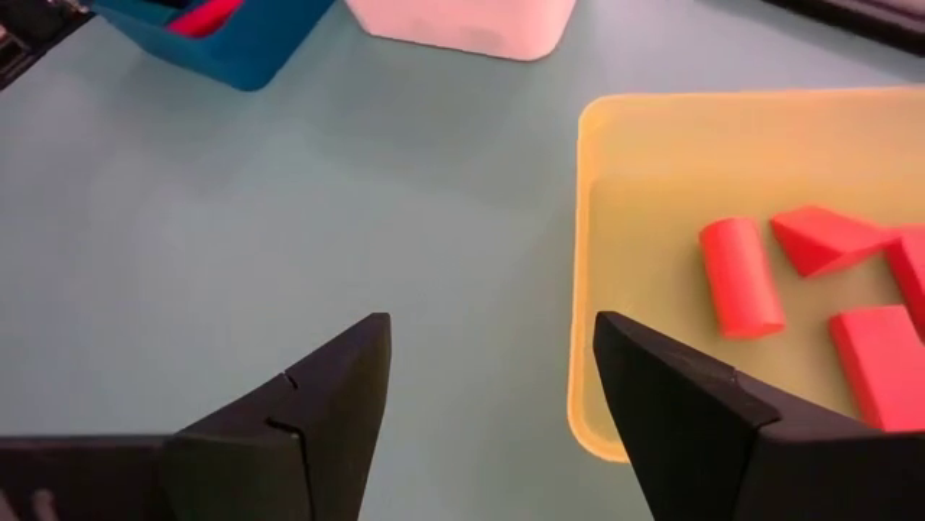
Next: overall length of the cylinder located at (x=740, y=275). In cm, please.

6.5 cm.

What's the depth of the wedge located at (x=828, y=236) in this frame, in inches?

9.8 in.

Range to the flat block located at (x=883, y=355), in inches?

9.2 in.

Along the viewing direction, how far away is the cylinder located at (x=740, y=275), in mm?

250 mm.

